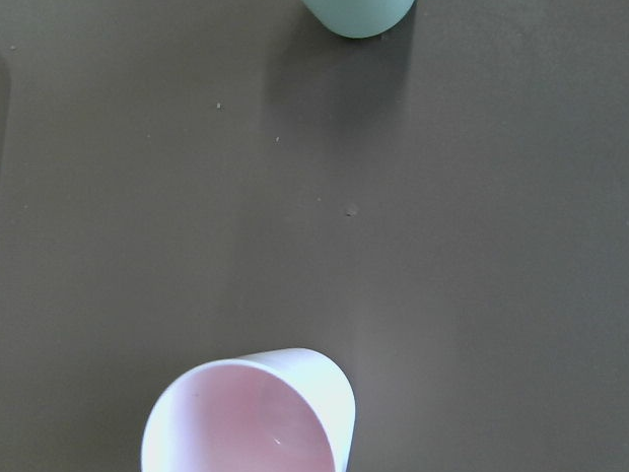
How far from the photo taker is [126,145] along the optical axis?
286 millimetres

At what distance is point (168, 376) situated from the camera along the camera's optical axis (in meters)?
0.270

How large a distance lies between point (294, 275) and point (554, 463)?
15.0 cm

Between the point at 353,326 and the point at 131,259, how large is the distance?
139 mm

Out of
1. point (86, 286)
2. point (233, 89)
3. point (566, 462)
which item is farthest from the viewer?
point (86, 286)

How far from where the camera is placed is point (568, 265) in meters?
0.216

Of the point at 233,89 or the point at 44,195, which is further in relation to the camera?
the point at 44,195

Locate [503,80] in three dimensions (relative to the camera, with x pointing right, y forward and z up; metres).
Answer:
(0.092, 0.228, 0.076)

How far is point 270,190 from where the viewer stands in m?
0.259

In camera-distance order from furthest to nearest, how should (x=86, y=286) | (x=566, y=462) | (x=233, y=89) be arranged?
(x=86, y=286) > (x=233, y=89) > (x=566, y=462)

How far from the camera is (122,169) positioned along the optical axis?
0.938 feet

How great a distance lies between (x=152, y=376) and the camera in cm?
27.2

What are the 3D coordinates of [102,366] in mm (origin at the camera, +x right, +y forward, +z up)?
(-127, 282, -79)

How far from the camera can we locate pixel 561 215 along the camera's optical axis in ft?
0.716

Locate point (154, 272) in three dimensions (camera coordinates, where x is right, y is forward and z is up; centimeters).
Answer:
(-9.4, 27.6, -2.1)

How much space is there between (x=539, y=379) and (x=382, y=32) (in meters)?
0.188

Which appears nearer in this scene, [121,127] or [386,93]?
[386,93]

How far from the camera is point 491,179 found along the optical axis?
0.746 feet

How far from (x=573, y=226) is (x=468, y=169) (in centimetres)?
5.5

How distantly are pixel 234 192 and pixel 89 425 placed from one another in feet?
0.546

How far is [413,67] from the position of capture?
24.1 cm

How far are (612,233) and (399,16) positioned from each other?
0.145 metres
